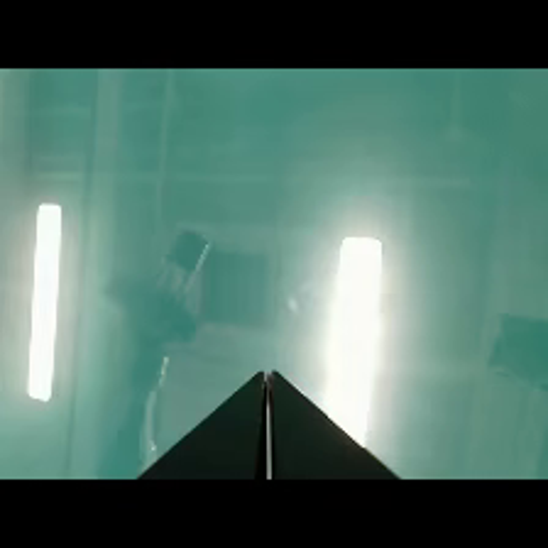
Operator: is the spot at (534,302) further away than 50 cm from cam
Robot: nope
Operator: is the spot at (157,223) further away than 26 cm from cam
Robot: yep
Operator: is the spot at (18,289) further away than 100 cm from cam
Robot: nope
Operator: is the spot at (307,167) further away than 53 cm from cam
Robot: nope
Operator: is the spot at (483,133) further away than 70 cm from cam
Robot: nope
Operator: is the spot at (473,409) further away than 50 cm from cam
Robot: nope
